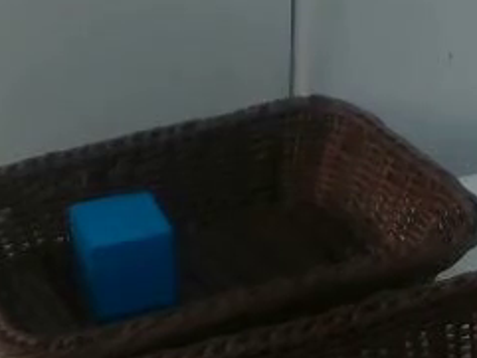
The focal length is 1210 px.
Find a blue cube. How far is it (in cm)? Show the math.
Position in the image: (121, 232)
Edge pixels: (79, 264), (174, 245)
Size in the image = √((174 - 79)² + (264 - 245)²) = 97 px
Physical size ≈ 5.4 cm
Distance = focal length × physical size / size in the image = 1210 × 5.4 / 97 = 67.4 cm
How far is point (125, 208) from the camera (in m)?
0.698
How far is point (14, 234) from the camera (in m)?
0.750
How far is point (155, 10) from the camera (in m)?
0.745
